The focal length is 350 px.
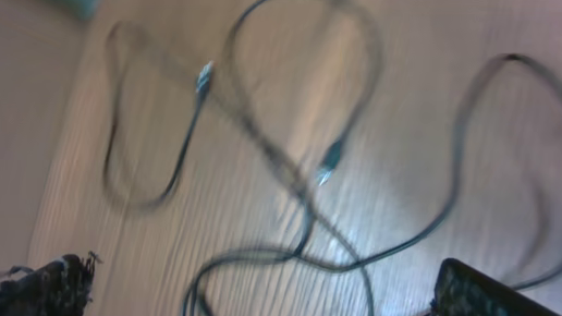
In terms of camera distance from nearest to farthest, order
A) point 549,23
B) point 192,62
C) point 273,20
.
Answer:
point 549,23
point 273,20
point 192,62

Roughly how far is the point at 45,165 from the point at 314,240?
42.1cm

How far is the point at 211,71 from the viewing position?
0.426 m

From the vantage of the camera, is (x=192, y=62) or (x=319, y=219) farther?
(x=192, y=62)

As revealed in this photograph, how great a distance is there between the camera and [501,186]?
0.995 feet

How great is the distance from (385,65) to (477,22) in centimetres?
8.7

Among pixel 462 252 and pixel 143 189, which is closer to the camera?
pixel 462 252

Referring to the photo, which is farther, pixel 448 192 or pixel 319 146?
pixel 319 146

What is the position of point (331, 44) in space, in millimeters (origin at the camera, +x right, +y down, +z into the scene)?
(53, -121, 372)

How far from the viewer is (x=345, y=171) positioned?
0.354m

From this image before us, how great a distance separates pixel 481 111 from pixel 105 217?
1.506 ft

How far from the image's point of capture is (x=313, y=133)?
1.214ft

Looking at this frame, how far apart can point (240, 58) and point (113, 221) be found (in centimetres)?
27.2

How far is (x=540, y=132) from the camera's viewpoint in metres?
0.296

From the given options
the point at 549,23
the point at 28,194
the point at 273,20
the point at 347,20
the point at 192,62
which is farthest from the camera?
the point at 28,194

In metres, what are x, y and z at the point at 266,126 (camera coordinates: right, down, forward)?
(-0.017, -0.035, 0.391)

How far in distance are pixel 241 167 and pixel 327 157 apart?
99mm

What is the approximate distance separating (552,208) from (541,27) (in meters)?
0.151

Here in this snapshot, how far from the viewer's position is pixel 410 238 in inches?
12.85

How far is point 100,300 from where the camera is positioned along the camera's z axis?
0.459 metres

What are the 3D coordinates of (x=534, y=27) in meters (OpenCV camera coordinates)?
(0.216, -0.112, 0.304)

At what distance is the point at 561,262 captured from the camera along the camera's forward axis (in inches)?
11.18

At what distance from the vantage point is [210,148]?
0.416m
